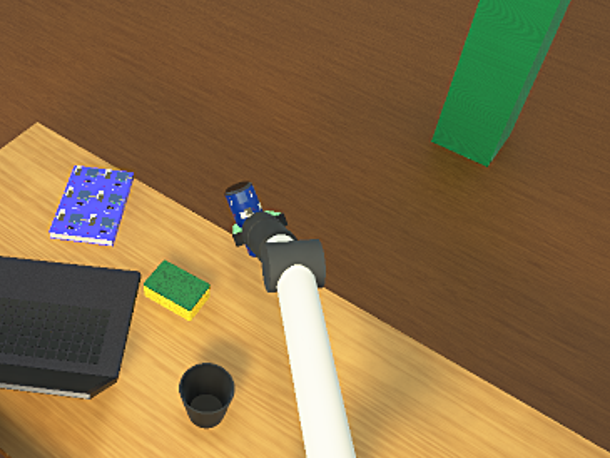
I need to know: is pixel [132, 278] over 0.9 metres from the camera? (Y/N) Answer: Y
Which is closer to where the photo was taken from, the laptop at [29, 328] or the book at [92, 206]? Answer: the laptop
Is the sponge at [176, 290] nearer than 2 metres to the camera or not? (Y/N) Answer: Y
